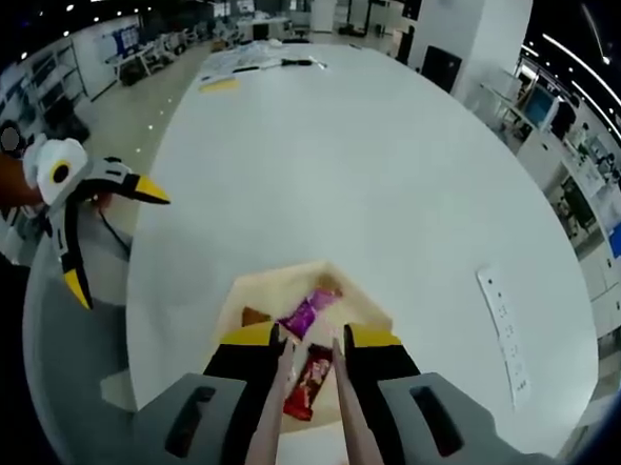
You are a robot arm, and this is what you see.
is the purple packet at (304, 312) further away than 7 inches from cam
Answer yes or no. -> yes
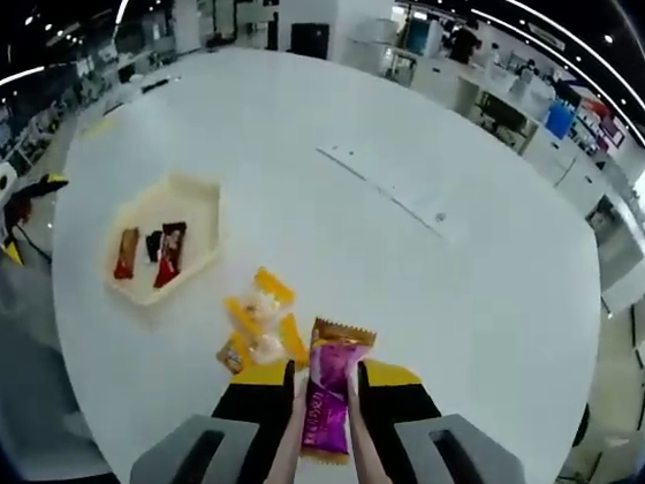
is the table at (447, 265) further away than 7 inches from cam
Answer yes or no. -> yes
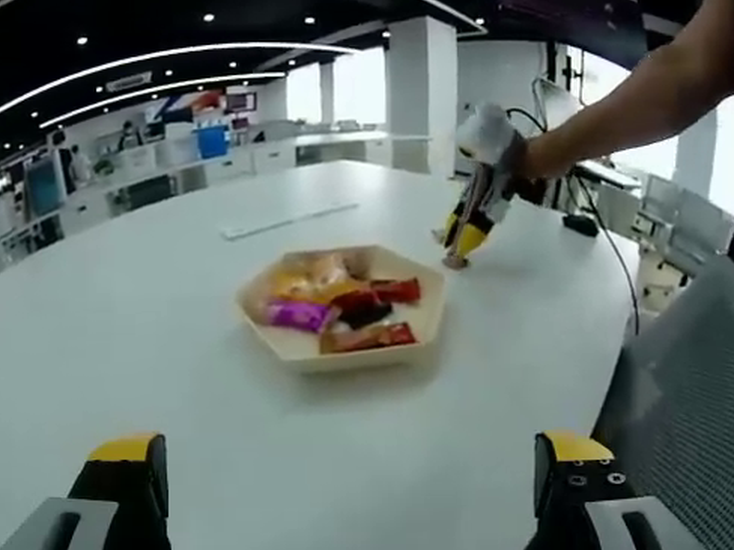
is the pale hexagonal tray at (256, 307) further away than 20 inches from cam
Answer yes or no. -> no
